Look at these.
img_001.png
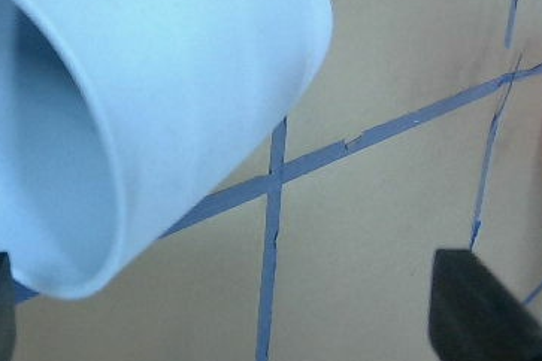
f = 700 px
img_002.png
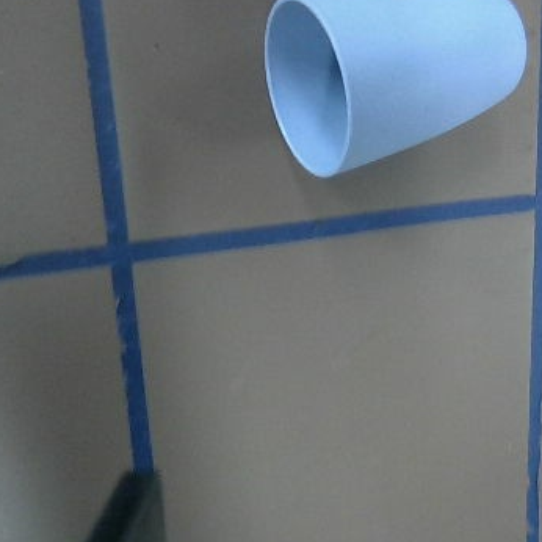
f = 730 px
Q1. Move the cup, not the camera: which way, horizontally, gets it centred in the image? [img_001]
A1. right

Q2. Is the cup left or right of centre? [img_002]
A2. right

